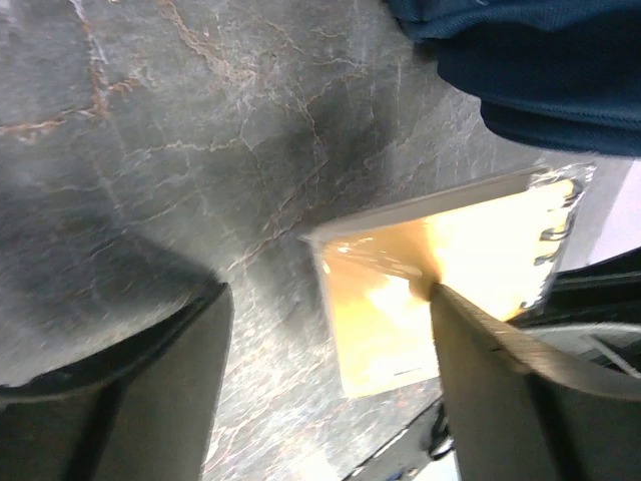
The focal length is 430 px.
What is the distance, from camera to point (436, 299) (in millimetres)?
138

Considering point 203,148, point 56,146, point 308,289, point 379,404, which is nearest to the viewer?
point 56,146

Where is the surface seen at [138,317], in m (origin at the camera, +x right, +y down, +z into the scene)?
(-0.056, 0.024, 0.134)

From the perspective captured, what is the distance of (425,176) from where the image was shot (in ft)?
0.694

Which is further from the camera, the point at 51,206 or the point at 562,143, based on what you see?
the point at 562,143

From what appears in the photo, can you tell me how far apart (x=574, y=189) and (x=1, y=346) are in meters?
0.164

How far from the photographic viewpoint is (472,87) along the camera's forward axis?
0.463 feet

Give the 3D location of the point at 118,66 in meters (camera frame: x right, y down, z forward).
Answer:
(-0.046, -0.040, 0.101)

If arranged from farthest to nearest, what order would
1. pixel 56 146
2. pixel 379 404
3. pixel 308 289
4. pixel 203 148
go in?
pixel 379 404, pixel 308 289, pixel 203 148, pixel 56 146

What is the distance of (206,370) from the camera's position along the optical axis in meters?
0.121

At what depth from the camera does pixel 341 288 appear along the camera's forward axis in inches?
5.63

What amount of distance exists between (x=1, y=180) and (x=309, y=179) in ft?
0.299

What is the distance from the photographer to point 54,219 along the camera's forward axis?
0.348 feet

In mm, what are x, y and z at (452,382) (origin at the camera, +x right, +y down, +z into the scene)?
(37, 40, 120)

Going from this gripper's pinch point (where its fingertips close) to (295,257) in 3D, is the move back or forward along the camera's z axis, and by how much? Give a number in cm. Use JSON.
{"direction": "forward", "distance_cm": 2.2}

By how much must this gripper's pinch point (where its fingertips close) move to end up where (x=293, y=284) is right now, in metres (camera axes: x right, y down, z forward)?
(-0.014, -0.001, 0.029)

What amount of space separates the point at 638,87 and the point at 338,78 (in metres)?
0.086

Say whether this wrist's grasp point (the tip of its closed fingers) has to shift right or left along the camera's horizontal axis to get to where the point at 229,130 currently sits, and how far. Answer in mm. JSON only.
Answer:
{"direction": "left", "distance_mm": 30}

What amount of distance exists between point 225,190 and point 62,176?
0.148 ft

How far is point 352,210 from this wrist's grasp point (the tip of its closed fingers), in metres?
0.047

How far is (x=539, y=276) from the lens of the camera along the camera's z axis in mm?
152

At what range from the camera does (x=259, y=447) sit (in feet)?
0.708

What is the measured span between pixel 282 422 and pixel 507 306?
12.7cm

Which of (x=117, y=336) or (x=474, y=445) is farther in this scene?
(x=117, y=336)

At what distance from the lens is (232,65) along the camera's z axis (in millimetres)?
119

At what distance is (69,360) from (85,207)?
4.7cm

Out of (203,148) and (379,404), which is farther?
(379,404)
